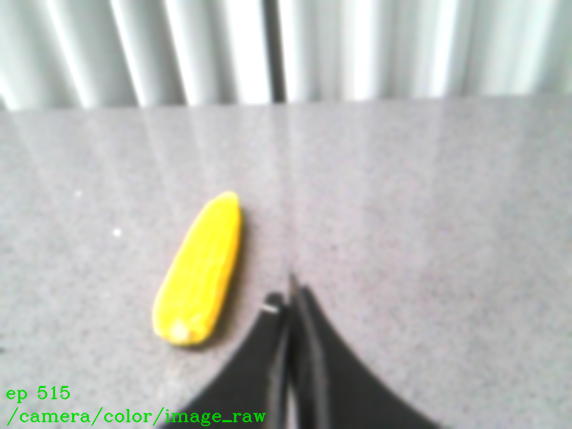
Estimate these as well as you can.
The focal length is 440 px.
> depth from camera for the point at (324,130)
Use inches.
25.1 in.
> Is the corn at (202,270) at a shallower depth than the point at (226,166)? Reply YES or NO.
YES.
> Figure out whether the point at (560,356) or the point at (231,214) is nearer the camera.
The point at (560,356).
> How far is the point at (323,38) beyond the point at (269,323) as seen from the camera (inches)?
23.4 in.
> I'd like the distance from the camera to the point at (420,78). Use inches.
27.6 in.
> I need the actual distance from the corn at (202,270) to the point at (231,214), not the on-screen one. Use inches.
3.3 in.
